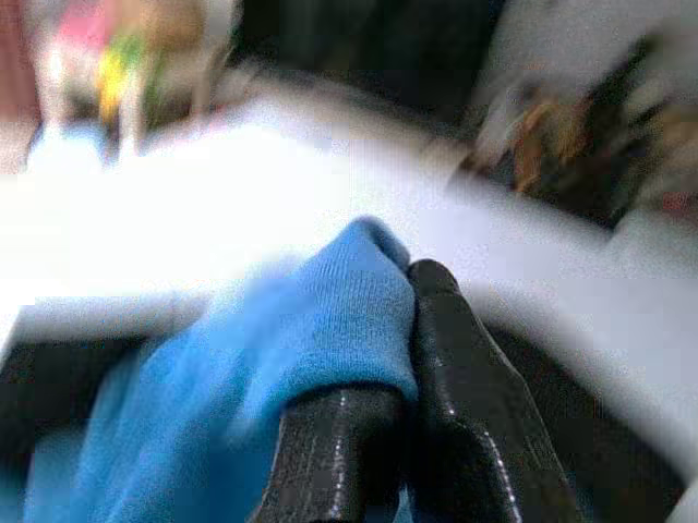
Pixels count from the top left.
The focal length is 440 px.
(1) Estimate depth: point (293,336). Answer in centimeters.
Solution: The camera is 6.7 cm from point (293,336).
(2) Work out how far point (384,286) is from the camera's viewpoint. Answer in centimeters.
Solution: Roughly 7.5 cm.
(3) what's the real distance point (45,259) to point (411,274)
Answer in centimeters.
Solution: Straight line: 32.8 cm.
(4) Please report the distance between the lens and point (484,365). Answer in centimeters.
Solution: Approximately 6.2 cm.
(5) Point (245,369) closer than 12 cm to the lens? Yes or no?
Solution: yes
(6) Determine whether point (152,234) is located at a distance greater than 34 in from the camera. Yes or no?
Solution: no
